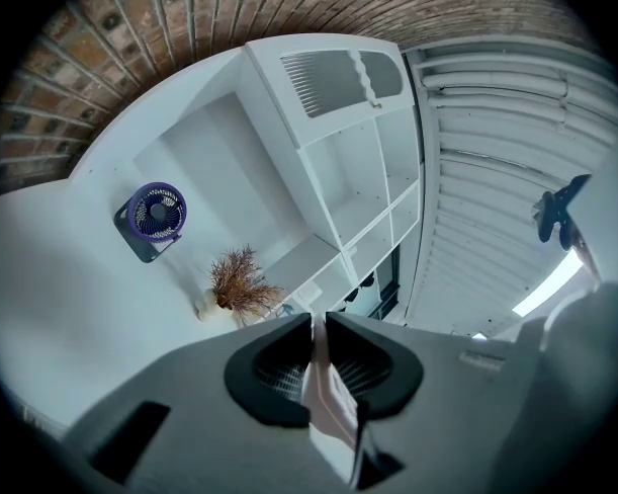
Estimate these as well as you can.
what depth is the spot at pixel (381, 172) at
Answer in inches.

21.6

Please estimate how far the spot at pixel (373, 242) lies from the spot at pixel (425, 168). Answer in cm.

130.2

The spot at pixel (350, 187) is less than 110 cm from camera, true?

Yes.

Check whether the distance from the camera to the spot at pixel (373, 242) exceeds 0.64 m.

Yes.

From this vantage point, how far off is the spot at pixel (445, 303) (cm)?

241.3

